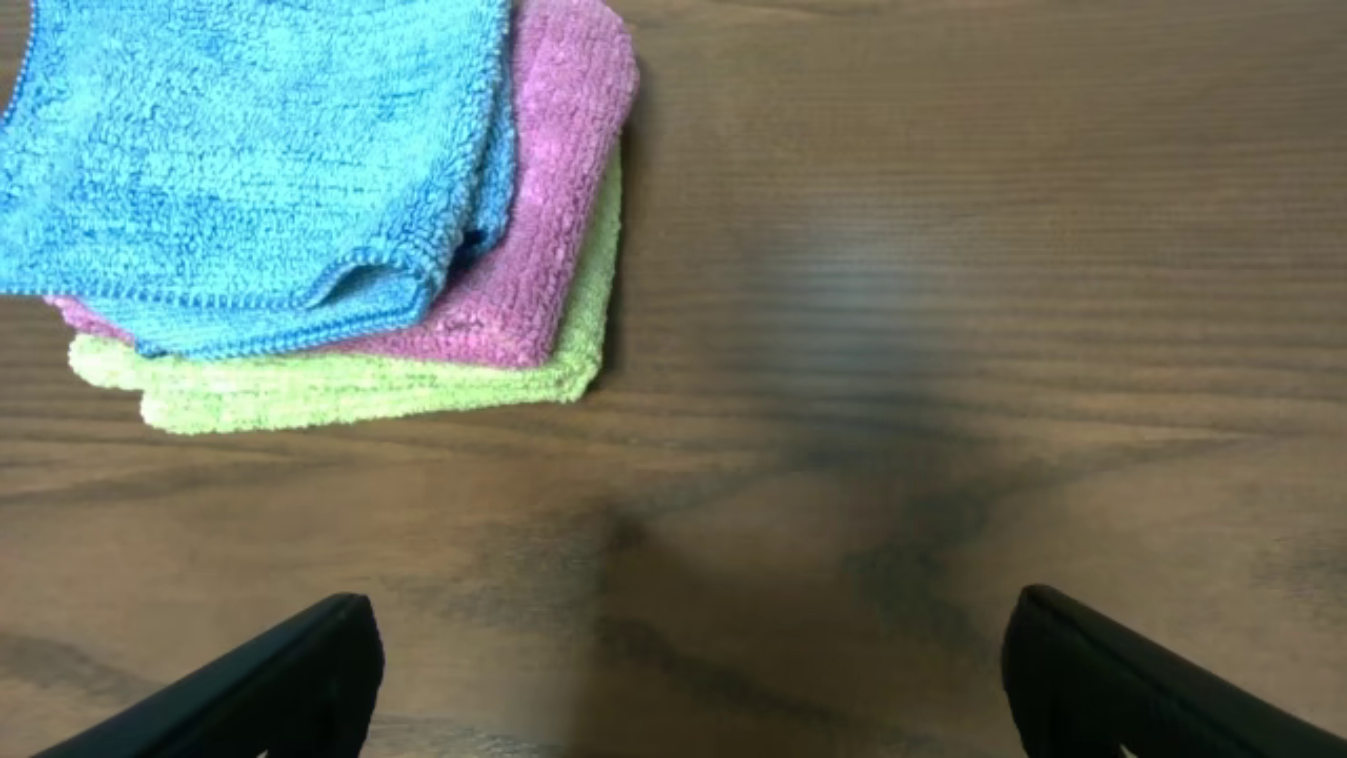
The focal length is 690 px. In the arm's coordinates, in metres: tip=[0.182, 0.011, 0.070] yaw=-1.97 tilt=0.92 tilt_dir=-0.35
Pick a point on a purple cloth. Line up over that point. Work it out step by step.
Purple cloth: at (489, 327)
Going straight down, the gripper lands at: (698, 665)
Offset right in the picture ≈ -0.049 m
Offset up in the picture ≈ 0.075 m
Picture right, in the arm's axes = (cos(yaw), sin(yaw)) = (cos(-1.97), sin(-1.97)) = (-0.389, -0.921)
Picture up, in the arm's axes = (-sin(yaw), cos(yaw)) = (0.921, -0.389)
Move = offset right · picture right + offset up · picture up = -0.049 · (-0.389, -0.921) + 0.075 · (0.921, -0.389) = (0.088, 0.016) m
Goal = tip + move = (0.182, 0.011) + (0.088, 0.016) = (0.270, 0.027) m
Distance to move = √(0.088² + 0.016²) = 0.089 m
Lined up already (within 0.02 m)? 0.089 ≥ 0.02, so no
